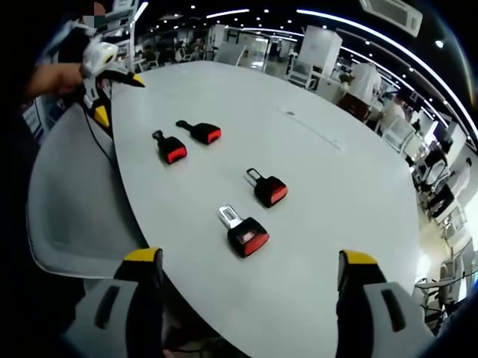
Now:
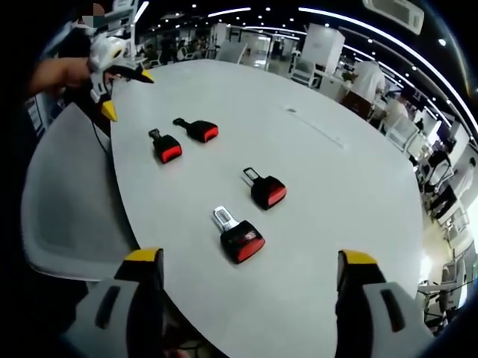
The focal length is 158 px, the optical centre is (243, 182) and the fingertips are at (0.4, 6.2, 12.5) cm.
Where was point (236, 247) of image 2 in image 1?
[243, 242]
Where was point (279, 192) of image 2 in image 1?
[281, 191]
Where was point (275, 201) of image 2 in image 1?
[277, 199]
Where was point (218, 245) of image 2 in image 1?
[225, 240]
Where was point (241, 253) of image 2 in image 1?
[247, 247]
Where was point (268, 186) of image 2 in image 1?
[270, 186]
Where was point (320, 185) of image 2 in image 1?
[318, 184]
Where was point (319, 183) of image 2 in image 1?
[317, 183]
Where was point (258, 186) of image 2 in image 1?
[260, 185]
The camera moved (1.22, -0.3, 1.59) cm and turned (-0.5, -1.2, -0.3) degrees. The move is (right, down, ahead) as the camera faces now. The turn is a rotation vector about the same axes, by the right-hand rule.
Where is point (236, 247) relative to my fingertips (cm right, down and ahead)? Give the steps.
Match in image 1: (243, 242)
Lens distortion: small
Without the rotation = (243, 242) rotated by (0.5, 1.2, 0.3) degrees = (246, 240)
Shift in x = 246 - 236 = 10 px
Pixels from centre = 246 - 243 = 3 px
Depth = (focal length × move right - pixels from centre × move ahead) / shift = (158 × 1.22 - 3 × 1.59) / 10 = (192.76 - 4.77) / 10 = 187.99 / 10 = 18.8 cm
Right of the camera ≈ -0.9 cm
Down from the camera ≈ 8.2 cm
From the fingertips = (right, down, depth) - fingertips = (-0.9, 8.2, 18.8) - (0.4, 6.2, 12.5) = (-1.3, 2.0, 6.3) cm
Between the fingers? no
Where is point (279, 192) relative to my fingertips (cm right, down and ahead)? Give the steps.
Match in image 1: (281, 191)
Lens distortion: small
Without the rotation = (281, 191) rotated by (0.5, 1.2, 0.3) degrees = (284, 190)
Shift in x = 284 - 279 = 5 px, too small to triangulate
Depth ≈ 25.5 cm
Right of the camera = (x - centre x) × depth / focal length = (279 - 243) × 25.5 / 158 = 5.8 cm
Down from the camera = (y - centre y) × depth / focal length = (192 - 182) × 25.5 / 158 = 1.6 cm
From the fingertips = (right, down, depth) - fingertips = (5.8, 1.6, 25.5) - (0.4, 6.2, 12.5) = (5.4, -4.6, 13.0) cm
Between the fingers? no
